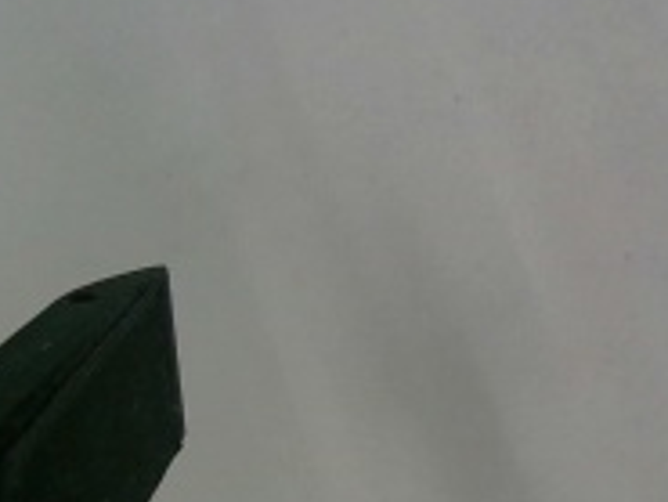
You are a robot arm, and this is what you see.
Based on this photo, what's the distance between the white mat @ x=485, y=99 and point x=70, y=341?
About 14.2 centimetres.
Estimate the true distance between point x=139, y=160 and point x=561, y=370.
About 12.0 centimetres.
Please tell me the depth of the white mat @ x=485, y=99 as seen from the camera.
About 19.8 centimetres.
Which of point x=70, y=341 and point x=500, y=265 is the camera farther from?
Point x=500, y=265.
